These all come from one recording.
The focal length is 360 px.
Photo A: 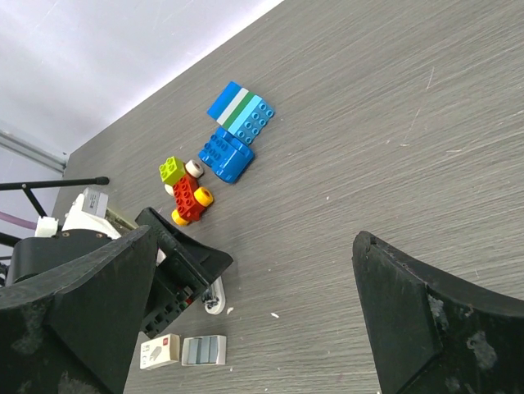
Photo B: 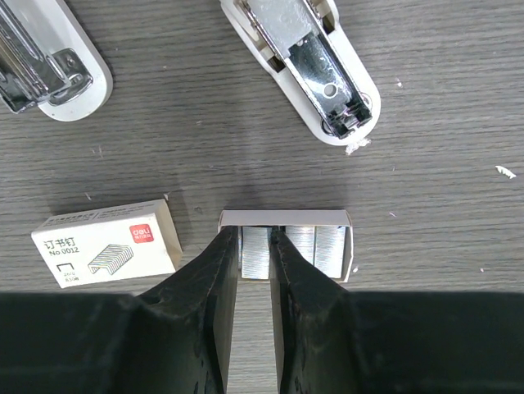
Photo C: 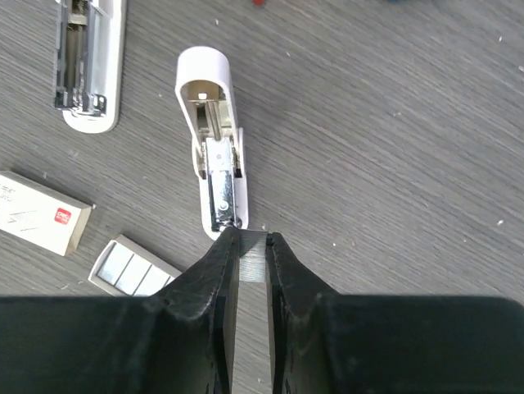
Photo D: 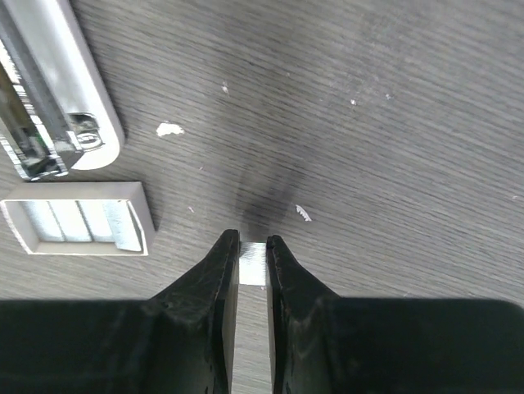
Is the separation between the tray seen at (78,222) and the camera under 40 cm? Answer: yes
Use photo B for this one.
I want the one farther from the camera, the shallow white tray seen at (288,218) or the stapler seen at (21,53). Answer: shallow white tray
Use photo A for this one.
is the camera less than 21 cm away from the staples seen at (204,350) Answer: no
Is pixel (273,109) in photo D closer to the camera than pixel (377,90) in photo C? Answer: yes
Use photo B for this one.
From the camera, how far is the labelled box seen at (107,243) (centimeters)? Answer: 14.6
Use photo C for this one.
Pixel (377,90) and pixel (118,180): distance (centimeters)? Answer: 16.3
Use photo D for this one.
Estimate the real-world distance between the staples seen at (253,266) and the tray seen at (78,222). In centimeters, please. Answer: 7.8
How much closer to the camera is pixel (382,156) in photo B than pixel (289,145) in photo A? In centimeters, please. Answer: 31.6
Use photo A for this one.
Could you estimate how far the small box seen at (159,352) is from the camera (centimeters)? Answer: 42.8
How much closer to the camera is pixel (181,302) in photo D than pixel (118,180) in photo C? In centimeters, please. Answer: 13.9
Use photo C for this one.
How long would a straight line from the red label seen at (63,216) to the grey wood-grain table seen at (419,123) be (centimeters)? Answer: 21.3
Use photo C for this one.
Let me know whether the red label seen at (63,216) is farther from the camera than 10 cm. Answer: yes
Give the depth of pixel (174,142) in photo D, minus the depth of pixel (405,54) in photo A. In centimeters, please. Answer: -27.1
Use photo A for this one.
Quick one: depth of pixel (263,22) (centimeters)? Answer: 62.8
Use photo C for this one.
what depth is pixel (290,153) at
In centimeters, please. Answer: 21.2
